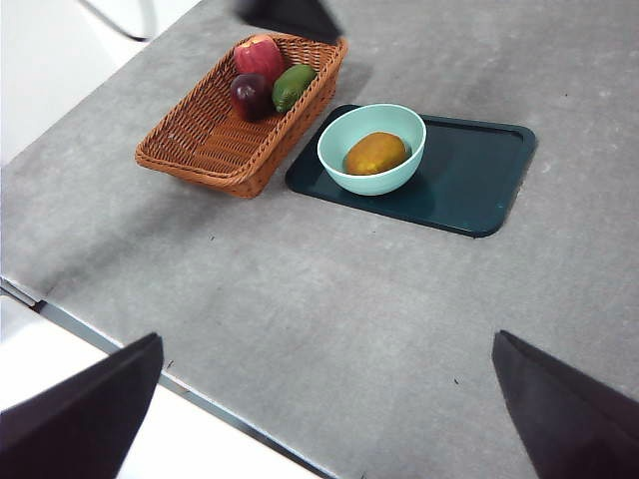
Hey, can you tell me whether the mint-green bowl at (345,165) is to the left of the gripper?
no
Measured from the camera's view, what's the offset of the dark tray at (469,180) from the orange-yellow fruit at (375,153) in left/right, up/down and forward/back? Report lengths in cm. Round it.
right: 10 cm, then down: 3 cm, then forward: 0 cm
